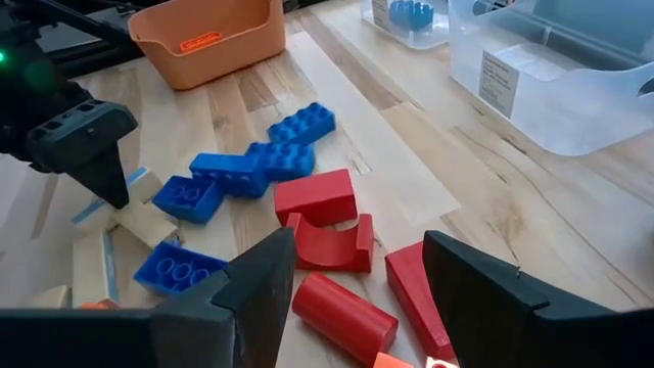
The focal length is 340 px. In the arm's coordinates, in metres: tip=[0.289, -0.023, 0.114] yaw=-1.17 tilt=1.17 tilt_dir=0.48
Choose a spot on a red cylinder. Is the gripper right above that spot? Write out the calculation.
Red cylinder: pixel (345, 318)
Where the gripper would land: (386, 353)
Gap right in the picture ~ -0.020 m
Gap up in the picture ~ 0.018 m
Picture right, in the arm's axes = (cos(yaw), sin(yaw)) = (cos(-1.17), sin(-1.17)) = (0.390, -0.921)
Picture up, in the arm's axes = (-sin(yaw), cos(yaw)) = (0.921, 0.390)
Move = gap right * picture right + gap up * picture up = -0.020 * (0.390, -0.921) + 0.018 * (0.921, 0.390) = (0.009, 0.025) m
Target = tip + move = (0.289, -0.023) + (0.009, 0.025) = (0.298, 0.002) m
Length of the move = sqrt(0.009**2 + 0.025**2) = 0.027 m
Lined up (within 0.02 m)? 0.027 >= 0.02, so no
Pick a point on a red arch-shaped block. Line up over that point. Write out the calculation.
Red arch-shaped block: pixel (332, 250)
Where the gripper would land: (386, 353)
Gap right in the picture ~ -0.031 m
Gap up in the picture ~ 0.075 m
Picture right, in the arm's axes = (cos(yaw), sin(yaw)) = (cos(-1.17), sin(-1.17)) = (0.390, -0.921)
Picture up, in the arm's axes = (-sin(yaw), cos(yaw)) = (0.921, 0.390)
Move = gap right * picture right + gap up * picture up = -0.031 * (0.390, -0.921) + 0.075 * (0.921, 0.390) = (0.057, 0.058) m
Target = tip + move = (0.289, -0.023) + (0.057, 0.058) = (0.346, 0.035) m
Length of the move = sqrt(0.057**2 + 0.058**2) = 0.081 m
Lined up already (within 0.02 m)? 0.081 >= 0.02, so no
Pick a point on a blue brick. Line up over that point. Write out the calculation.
Blue brick: pixel (305, 127)
Where the gripper would land: (386, 353)
Gap right in the picture ~ -0.057 m
Gap up in the picture ~ 0.216 m
Picture right, in the arm's axes = (cos(yaw), sin(yaw)) = (cos(-1.17), sin(-1.17)) = (0.390, -0.921)
Picture up, in the arm's axes = (-sin(yaw), cos(yaw)) = (0.921, 0.390)
Move = gap right * picture right + gap up * picture up = -0.057 * (0.390, -0.921) + 0.216 * (0.921, 0.390) = (0.177, 0.137) m
Target = tip + move = (0.289, -0.023) + (0.177, 0.137) = (0.466, 0.114) m
Length of the move = sqrt(0.177**2 + 0.137**2) = 0.224 m
Lined up already (within 0.02 m)? 0.224 >= 0.02, so no
